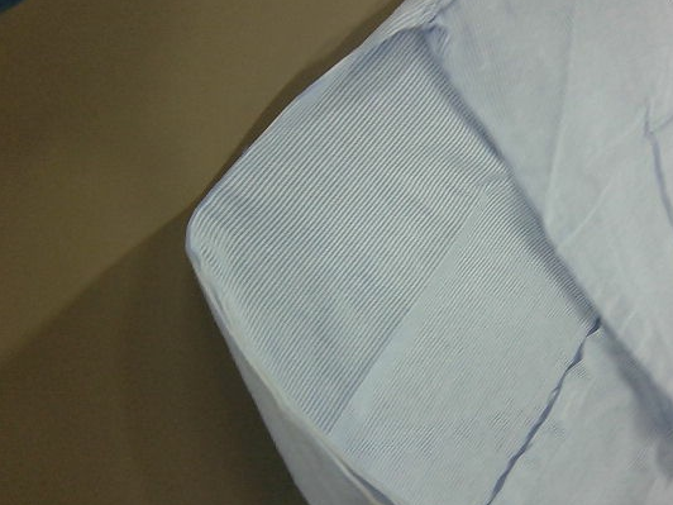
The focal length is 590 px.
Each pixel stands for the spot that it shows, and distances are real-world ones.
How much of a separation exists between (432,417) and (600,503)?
0.164 metres

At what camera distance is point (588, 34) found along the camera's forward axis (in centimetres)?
39.2

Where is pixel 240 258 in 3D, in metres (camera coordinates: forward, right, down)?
(0.303, -0.049, 0.003)

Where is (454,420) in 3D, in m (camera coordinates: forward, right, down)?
(0.363, 0.073, 0.104)

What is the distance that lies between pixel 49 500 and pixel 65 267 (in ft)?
0.347

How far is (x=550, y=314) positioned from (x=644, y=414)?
127 millimetres

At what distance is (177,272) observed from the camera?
11.45 inches

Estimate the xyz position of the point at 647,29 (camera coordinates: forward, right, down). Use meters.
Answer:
(0.416, 0.227, -0.163)

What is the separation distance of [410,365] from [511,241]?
0.345 feet

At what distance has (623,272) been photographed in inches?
16.18

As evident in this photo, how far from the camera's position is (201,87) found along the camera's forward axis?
0.953 ft

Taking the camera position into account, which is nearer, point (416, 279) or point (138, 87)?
point (138, 87)

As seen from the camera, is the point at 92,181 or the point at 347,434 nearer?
the point at 92,181

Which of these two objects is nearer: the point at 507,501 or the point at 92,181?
the point at 92,181

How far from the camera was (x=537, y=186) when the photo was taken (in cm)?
37.2

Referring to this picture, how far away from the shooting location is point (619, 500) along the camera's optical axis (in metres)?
0.424

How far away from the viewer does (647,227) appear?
42.2 centimetres

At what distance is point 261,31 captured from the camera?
0.986 feet

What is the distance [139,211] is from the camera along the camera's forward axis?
28.2 centimetres

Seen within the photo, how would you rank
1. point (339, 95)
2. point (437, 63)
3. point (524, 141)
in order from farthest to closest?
point (524, 141)
point (437, 63)
point (339, 95)

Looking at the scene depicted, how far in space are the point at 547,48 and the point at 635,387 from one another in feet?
0.841

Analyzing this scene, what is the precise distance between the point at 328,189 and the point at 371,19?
0.099 m

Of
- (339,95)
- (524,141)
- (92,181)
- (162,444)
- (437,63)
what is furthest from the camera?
(524,141)
